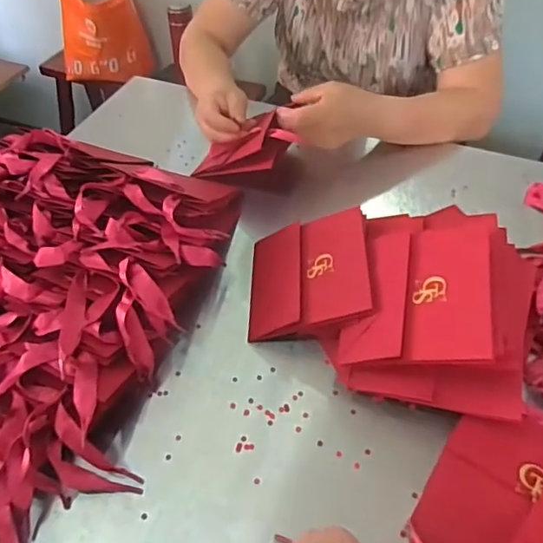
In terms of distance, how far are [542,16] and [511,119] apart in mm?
243

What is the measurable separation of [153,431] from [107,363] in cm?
8.0

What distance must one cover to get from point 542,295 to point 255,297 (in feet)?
0.961

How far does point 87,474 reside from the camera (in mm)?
471

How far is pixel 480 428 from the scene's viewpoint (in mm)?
499

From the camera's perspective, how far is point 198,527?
457 millimetres

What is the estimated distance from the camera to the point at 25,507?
0.448 m

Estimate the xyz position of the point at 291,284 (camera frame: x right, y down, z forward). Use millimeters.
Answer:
(19, 13, 573)

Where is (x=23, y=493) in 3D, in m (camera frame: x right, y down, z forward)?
(-0.215, 0.191, 0.448)

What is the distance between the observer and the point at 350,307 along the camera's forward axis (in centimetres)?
52.5

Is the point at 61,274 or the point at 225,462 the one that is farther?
the point at 61,274

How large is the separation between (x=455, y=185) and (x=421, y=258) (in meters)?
0.235

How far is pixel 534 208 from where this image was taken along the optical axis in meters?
0.687

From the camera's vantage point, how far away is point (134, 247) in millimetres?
547

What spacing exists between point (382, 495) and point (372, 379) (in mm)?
101

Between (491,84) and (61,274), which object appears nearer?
(61,274)

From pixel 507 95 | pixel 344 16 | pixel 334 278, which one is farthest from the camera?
pixel 507 95

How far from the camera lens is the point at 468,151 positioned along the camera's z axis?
2.473ft

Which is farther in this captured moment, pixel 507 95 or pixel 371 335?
pixel 507 95

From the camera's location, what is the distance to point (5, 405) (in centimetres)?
47.9

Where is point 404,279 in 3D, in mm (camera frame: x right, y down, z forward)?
(126, 6, 520)

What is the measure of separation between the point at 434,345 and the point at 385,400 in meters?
0.086

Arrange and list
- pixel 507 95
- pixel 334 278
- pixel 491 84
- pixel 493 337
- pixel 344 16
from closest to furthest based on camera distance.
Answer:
pixel 493 337 < pixel 334 278 < pixel 491 84 < pixel 344 16 < pixel 507 95
